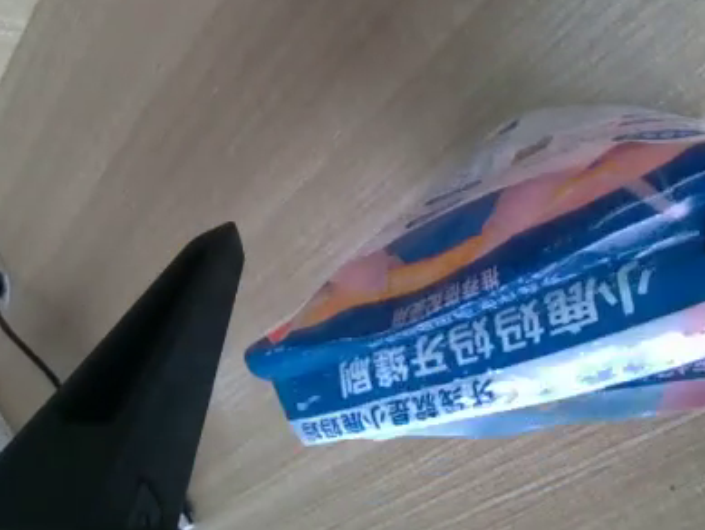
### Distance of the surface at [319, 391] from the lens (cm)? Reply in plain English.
Along the camera's viewing axis, the surface at [319, 391] is 18.7 cm out.

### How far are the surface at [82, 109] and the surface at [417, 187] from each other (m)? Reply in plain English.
Taking depth into account, the surface at [82, 109] and the surface at [417, 187] are 0.283 m apart.

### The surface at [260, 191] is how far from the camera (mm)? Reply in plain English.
The surface at [260, 191] sits 378 mm from the camera.

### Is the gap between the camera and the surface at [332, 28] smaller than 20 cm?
No

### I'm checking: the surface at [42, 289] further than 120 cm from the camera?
No

